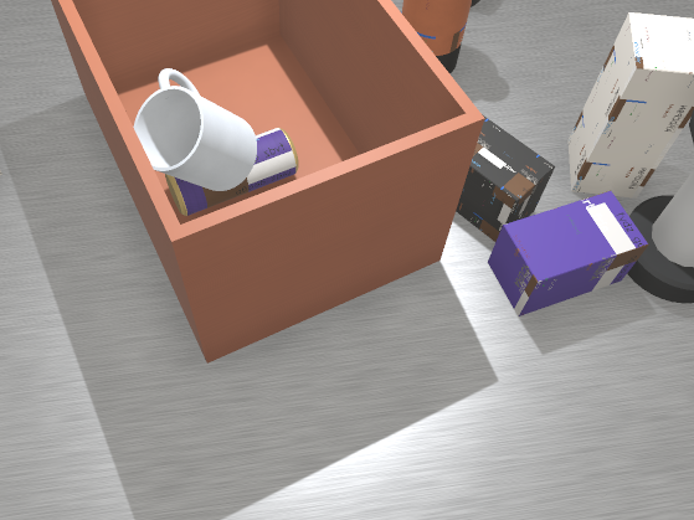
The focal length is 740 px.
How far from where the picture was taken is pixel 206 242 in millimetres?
534

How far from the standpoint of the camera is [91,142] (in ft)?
2.719

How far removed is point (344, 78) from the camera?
2.584 ft

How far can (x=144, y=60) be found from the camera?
85.3 centimetres

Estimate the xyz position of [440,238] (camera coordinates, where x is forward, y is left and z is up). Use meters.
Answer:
(0.728, -0.091, 0.021)

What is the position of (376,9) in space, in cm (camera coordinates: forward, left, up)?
(65.5, -2.6, 22.2)

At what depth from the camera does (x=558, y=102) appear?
892 millimetres

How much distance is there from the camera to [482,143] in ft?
2.462

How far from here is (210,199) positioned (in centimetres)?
75.7

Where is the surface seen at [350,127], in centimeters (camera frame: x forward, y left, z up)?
(82.7, -0.4, 14.8)

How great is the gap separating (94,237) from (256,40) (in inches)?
12.88

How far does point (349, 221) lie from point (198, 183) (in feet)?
0.557

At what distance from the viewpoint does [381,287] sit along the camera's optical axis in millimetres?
753

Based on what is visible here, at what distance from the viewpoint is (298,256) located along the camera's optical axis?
0.618m
